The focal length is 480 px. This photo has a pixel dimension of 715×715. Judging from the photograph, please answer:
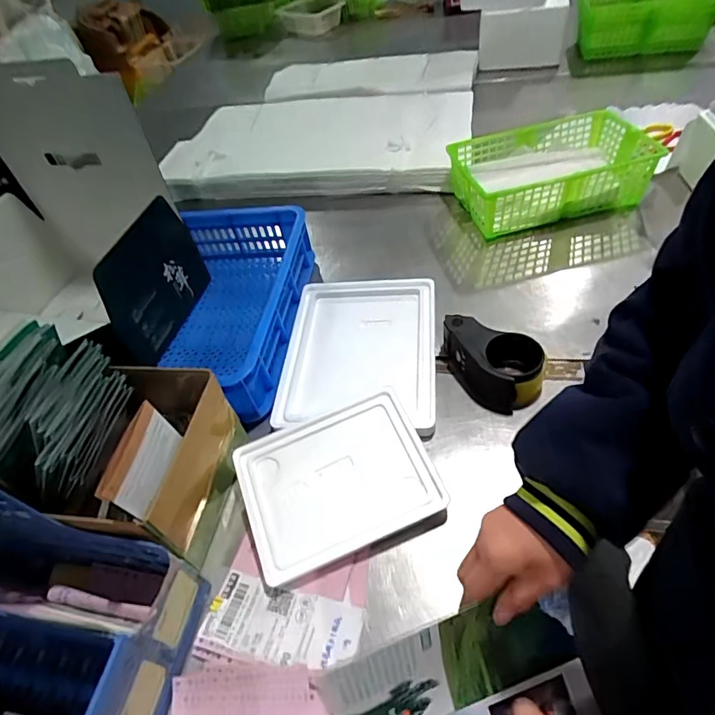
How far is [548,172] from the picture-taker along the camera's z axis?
3.131 feet

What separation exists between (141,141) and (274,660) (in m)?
0.70

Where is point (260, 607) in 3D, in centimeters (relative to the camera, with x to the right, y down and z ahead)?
(-10.7, 27.6, 52.9)

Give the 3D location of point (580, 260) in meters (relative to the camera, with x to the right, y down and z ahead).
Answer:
(0.389, -0.169, 0.839)

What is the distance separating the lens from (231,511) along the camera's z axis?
2.043 feet

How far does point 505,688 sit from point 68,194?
92.3 cm

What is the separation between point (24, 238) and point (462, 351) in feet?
2.44

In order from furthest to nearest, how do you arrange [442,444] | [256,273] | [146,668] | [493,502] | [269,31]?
[269,31] > [256,273] > [442,444] > [493,502] > [146,668]

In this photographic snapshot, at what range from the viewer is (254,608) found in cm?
52.9

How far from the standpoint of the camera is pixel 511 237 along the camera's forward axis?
897 millimetres

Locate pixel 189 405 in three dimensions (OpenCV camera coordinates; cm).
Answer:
(-22.8, 6.5, 65.2)

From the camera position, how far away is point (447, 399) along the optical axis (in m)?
0.68

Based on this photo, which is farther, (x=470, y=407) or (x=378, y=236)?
(x=378, y=236)

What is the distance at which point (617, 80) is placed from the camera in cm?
123.3

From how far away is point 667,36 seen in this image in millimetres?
1208

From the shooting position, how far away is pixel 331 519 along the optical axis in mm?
567

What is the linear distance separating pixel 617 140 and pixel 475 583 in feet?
2.95

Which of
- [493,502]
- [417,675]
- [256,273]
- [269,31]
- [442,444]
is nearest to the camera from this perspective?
[417,675]

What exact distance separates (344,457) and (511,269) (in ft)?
1.54

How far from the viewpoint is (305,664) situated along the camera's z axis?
482 millimetres

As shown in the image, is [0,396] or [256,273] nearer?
[0,396]

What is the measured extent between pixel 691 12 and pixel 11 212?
156.7cm

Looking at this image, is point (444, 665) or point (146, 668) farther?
point (146, 668)
